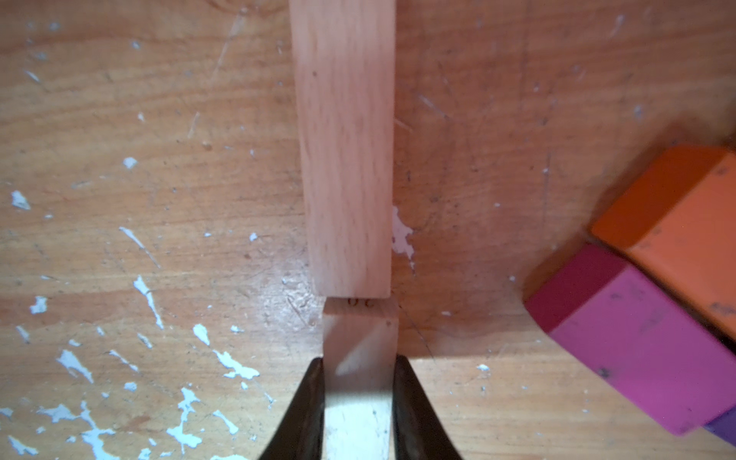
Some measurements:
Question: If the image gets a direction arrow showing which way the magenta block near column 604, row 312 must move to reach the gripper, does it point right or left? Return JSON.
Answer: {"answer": "left"}

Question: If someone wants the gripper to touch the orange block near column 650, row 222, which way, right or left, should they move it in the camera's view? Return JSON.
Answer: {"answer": "right"}

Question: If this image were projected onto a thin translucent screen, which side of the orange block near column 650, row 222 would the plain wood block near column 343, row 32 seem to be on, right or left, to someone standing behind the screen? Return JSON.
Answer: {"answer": "right"}

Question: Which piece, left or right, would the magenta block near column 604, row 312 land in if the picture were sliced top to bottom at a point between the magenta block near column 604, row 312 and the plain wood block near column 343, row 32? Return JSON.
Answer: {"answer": "right"}

